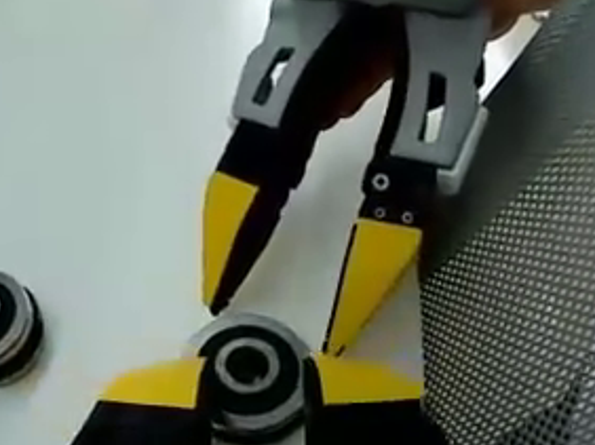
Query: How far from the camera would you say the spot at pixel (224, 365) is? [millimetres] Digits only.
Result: 130
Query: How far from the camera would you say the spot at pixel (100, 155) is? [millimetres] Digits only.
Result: 221
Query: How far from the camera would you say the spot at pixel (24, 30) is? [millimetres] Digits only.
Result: 338
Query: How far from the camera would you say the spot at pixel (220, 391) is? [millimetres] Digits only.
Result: 125
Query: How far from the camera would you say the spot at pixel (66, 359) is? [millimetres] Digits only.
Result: 143
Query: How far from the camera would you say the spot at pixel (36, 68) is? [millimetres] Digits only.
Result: 285
